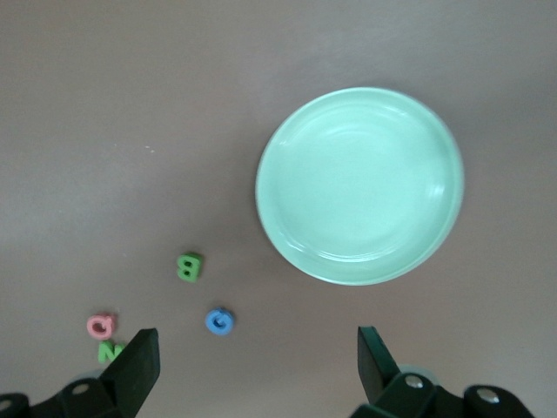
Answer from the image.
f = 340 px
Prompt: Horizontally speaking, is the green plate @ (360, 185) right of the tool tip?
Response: Yes

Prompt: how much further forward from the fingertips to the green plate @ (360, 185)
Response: 194mm

